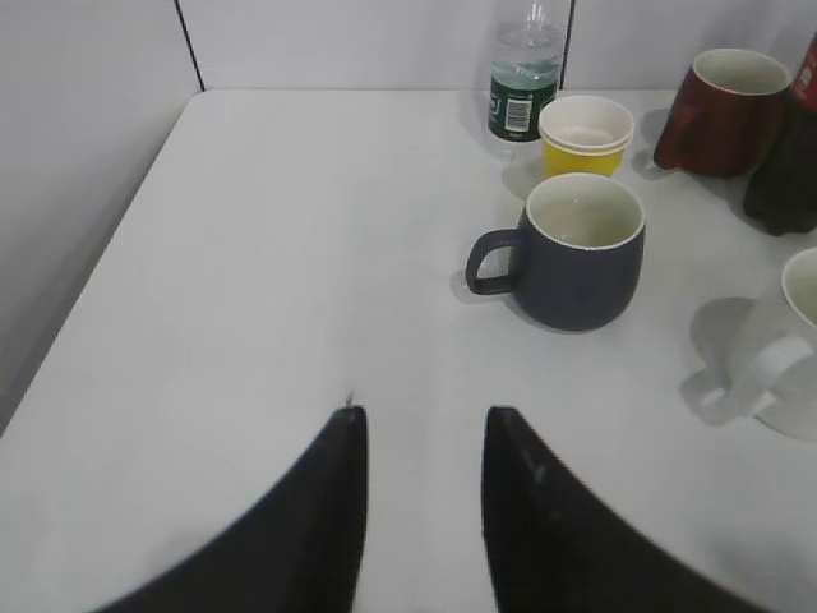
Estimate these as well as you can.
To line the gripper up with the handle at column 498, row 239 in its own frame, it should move 5.6 centimeters to the right and 4.6 centimeters down.
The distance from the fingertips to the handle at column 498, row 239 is 31.3 centimeters.
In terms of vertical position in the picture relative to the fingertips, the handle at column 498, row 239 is further up.
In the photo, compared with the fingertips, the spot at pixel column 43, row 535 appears lower.
